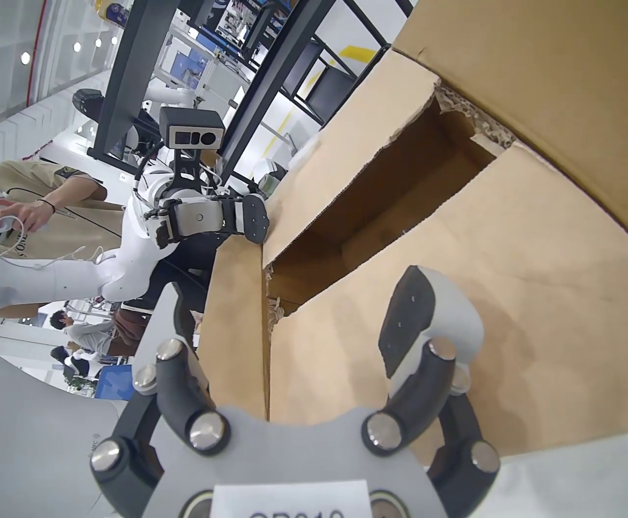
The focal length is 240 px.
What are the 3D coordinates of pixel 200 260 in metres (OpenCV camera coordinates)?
(-0.401, 0.005, 0.896)

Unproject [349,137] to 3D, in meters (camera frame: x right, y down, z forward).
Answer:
(0.041, -0.116, 0.220)

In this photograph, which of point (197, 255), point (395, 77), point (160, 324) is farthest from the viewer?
point (197, 255)

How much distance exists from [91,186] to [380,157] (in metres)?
0.92

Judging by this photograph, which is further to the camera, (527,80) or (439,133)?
(439,133)

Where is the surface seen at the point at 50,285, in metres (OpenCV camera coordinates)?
(-0.534, 0.052, 0.465)

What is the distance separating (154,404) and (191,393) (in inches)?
0.79

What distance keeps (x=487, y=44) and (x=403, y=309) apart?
0.16 metres

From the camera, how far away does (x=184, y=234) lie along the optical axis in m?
0.28

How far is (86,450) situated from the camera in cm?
34.4

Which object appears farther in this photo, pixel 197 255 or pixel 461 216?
pixel 197 255

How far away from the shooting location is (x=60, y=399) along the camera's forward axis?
0.38m

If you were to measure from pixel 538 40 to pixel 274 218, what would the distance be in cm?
26.5

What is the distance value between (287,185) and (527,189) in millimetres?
249

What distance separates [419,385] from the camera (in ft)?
0.21

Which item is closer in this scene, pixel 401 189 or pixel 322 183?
pixel 322 183

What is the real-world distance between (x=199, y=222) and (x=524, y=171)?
0.986 ft

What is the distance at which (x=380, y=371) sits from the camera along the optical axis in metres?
0.13

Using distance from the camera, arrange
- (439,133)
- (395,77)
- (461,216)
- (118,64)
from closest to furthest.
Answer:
(461,216)
(395,77)
(439,133)
(118,64)

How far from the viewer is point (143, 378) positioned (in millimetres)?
75

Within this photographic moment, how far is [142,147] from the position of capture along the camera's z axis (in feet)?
3.66

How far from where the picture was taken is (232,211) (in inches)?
11.90

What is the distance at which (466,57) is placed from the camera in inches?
5.24
